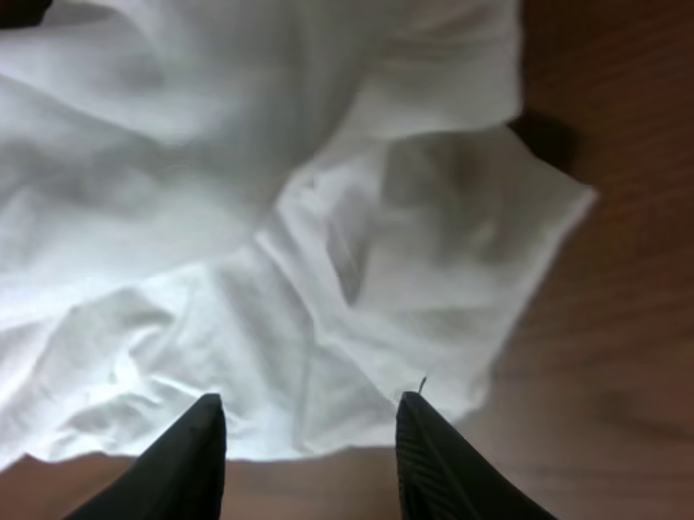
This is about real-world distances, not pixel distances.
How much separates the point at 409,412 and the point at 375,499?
0.598ft

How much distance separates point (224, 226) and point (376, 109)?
0.210ft

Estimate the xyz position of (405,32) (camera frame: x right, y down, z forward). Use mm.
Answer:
(18, -70, 145)

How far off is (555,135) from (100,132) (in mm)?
150

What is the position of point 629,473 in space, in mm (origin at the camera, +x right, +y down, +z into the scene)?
(127, 96, 221)

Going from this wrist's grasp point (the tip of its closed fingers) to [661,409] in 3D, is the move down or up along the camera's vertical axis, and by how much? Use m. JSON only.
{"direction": "down", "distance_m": 0.027}

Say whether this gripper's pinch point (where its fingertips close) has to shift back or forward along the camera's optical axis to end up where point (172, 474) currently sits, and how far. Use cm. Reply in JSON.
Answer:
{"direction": "back", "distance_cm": 3.4}

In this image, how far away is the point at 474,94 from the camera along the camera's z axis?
148 millimetres

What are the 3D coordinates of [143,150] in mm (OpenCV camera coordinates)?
(-68, -37, 152)

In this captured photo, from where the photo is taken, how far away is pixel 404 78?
0.147 metres

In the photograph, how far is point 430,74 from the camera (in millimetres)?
147

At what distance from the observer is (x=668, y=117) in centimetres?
15.1

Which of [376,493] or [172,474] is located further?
[376,493]

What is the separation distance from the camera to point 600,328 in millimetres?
187

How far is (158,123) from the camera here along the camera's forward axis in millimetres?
150

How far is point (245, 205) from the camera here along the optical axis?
15.8 centimetres

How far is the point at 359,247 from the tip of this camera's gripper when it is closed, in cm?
8.3

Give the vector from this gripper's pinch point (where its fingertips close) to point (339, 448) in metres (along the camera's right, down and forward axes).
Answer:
(0.004, 0.054, 0.126)

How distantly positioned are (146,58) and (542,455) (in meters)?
0.230

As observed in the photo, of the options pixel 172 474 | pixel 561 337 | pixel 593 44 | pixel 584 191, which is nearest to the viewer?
pixel 172 474

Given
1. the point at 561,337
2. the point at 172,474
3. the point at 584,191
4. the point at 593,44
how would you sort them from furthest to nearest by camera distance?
the point at 561,337 → the point at 584,191 → the point at 593,44 → the point at 172,474

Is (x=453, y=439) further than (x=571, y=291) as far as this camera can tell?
No

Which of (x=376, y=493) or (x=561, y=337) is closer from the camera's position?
(x=561, y=337)

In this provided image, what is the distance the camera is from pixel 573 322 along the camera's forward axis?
0.611 ft

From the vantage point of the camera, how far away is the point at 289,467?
0.773 ft

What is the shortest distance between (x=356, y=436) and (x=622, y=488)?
12.6 cm

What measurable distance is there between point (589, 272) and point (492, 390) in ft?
0.210
